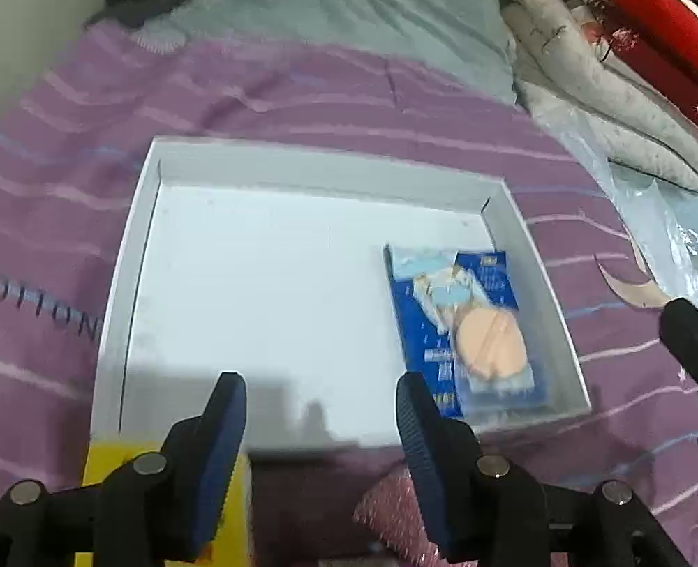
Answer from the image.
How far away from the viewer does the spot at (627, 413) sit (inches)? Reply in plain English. The range from the camera to the spot at (627, 413) is 10.0 inches.
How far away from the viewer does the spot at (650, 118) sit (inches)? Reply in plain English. The range from the camera to the spot at (650, 118) is 24.4 inches.
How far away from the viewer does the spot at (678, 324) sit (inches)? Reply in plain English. The range from the camera to the spot at (678, 324) is 4.7 inches.
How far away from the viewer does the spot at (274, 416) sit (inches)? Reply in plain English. The range from the camera to the spot at (274, 416) is 8.3 inches.
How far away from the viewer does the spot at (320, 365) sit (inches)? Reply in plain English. The range from the camera to the spot at (320, 365) is 9.2 inches.
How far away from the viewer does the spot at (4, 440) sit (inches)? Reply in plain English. The range from the camera to the spot at (4, 440) is 5.3 inches.
